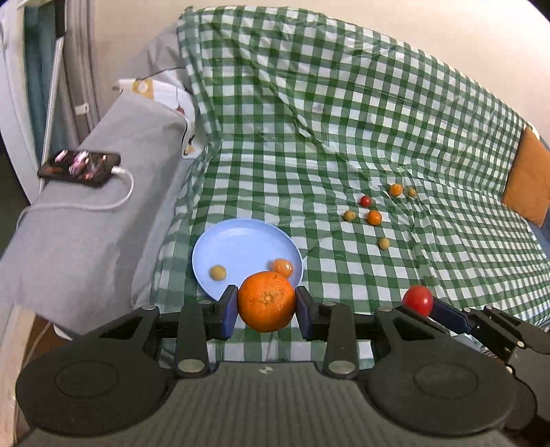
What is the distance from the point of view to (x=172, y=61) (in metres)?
0.560

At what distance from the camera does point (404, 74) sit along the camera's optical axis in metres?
0.615

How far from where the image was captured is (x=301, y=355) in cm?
36.8

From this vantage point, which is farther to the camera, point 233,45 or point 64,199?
point 233,45

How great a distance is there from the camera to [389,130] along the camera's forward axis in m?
0.729

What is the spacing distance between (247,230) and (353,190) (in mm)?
338

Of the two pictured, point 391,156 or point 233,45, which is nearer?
point 233,45

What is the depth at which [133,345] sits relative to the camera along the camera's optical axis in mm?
63

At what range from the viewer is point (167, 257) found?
404mm

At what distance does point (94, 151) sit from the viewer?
35.0cm

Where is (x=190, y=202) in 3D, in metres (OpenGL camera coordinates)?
(-0.160, 0.057, -0.517)

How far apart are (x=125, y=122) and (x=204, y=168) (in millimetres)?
240

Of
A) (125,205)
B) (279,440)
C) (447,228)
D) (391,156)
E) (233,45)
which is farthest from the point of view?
(391,156)

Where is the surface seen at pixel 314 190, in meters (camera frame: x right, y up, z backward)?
(0.117, 0.098, -0.635)

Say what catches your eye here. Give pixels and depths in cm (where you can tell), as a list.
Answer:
- green-and-white checked cloth (309, 138): 70.4 cm
- light blue plate (241, 241): 49.3 cm
- small yellow fruit (217, 272): 42.1 cm
- charging cable (132, 185)
- orange cushion (528, 182)
- small orange fruit (283, 266)

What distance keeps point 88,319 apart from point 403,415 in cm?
33.1

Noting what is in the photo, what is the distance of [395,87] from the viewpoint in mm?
645

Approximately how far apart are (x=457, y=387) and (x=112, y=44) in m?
1.155
